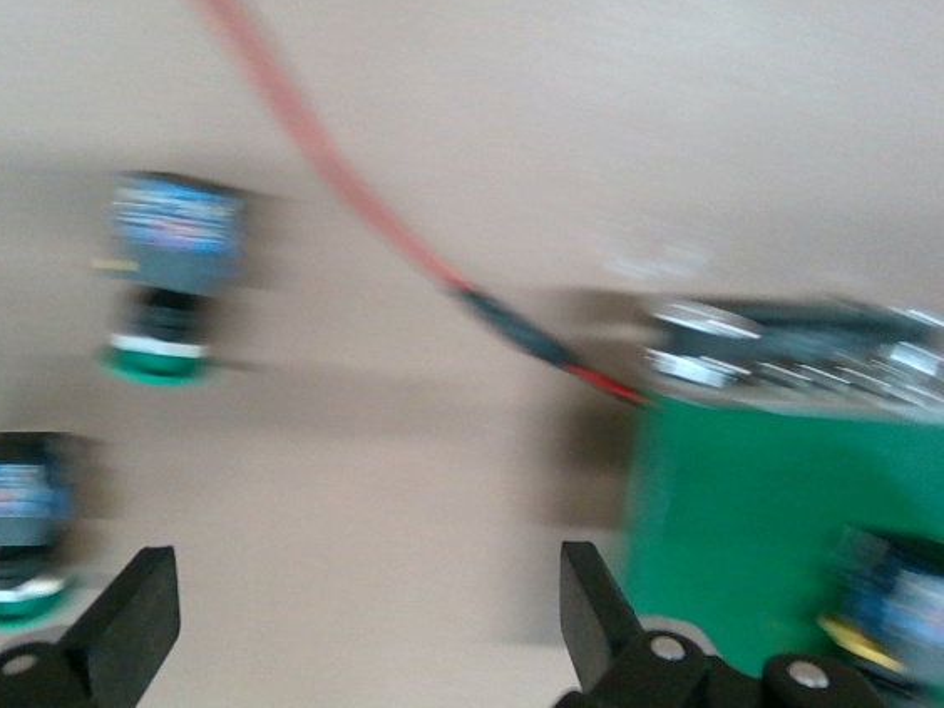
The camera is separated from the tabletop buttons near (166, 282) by 240 millimetres.
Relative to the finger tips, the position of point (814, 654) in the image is lower.
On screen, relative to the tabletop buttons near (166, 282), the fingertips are lower.
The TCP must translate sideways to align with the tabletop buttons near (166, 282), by 81 millimetres left.
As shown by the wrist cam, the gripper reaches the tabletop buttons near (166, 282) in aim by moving up.
